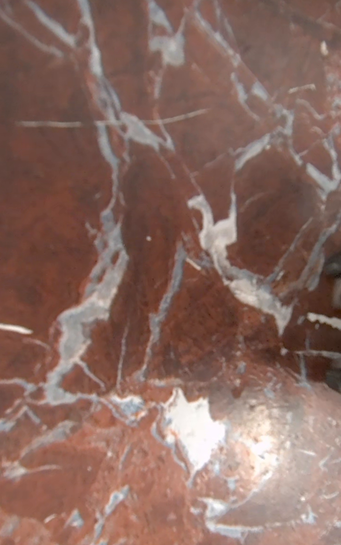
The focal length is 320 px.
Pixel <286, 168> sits 9.8 cm from the camera.
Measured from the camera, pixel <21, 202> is 7.4 cm away.
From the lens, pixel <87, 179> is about 8.0 cm away.
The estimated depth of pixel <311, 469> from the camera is 8.8 cm.
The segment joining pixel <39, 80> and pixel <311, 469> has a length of 12.0 cm.
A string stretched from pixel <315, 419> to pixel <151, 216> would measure 7.2 cm.
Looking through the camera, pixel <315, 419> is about 9.0 cm away.
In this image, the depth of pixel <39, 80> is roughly 8.0 cm.
